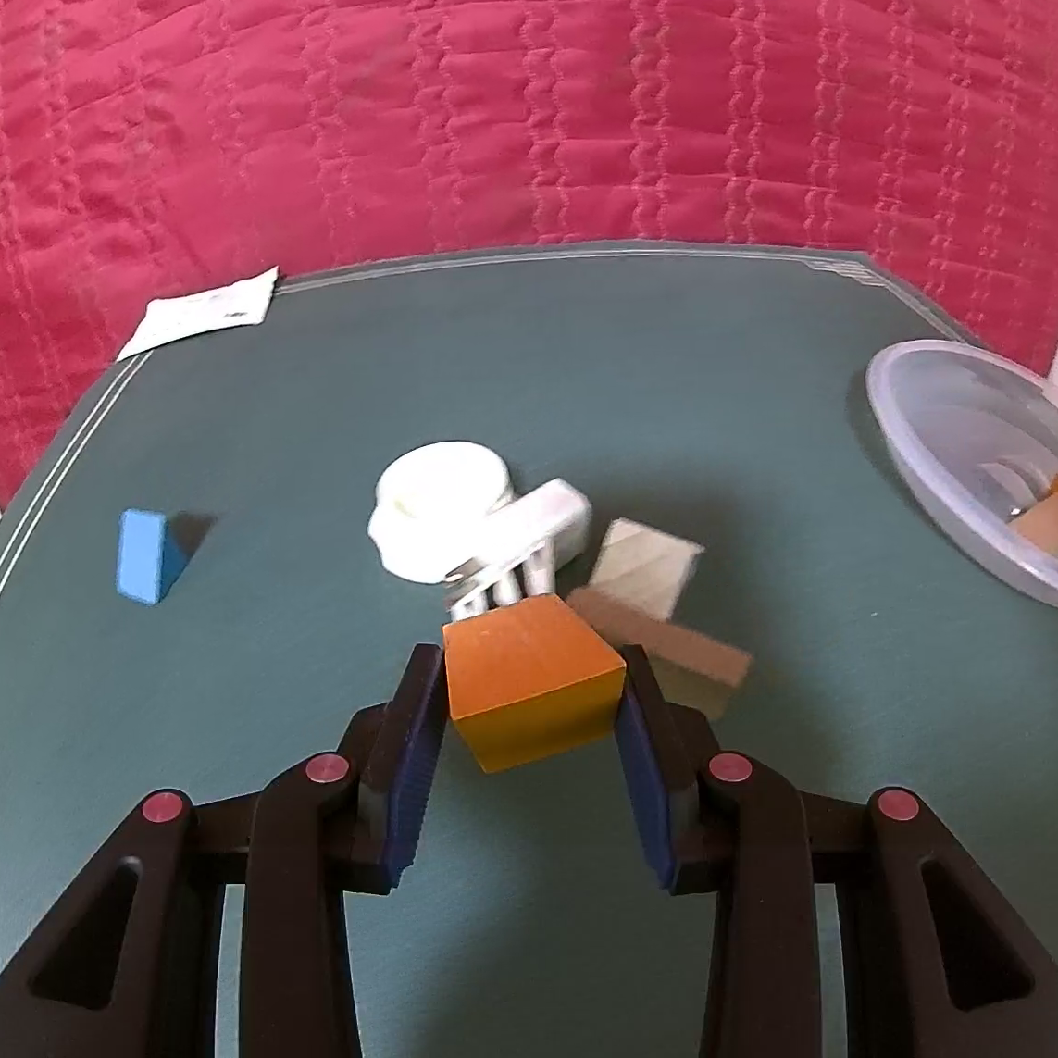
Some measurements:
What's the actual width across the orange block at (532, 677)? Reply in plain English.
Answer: 1.3 in or so.
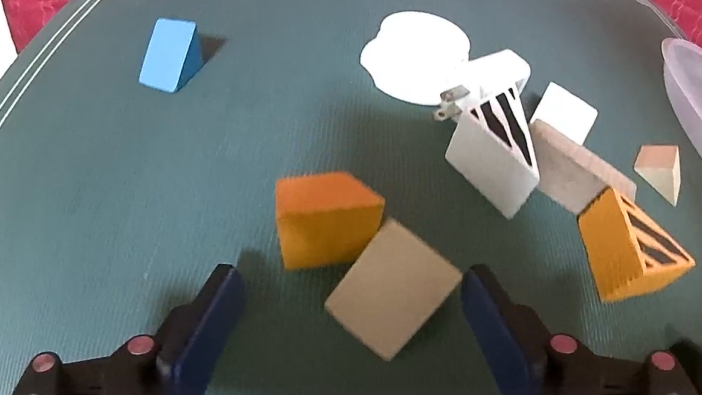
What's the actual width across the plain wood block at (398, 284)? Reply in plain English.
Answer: 1.1 in or so.
